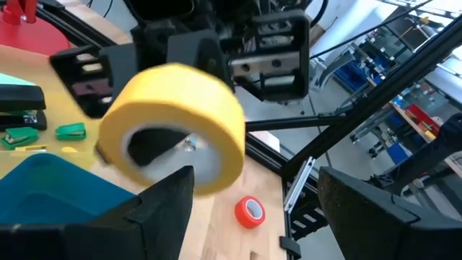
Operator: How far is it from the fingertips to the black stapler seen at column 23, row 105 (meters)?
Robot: 0.342
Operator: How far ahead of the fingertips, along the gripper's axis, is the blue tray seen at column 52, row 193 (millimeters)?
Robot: 152
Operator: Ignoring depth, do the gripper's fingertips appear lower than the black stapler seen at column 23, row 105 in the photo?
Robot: Yes.
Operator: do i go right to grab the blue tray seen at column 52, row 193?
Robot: No.
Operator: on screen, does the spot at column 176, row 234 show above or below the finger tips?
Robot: Below.
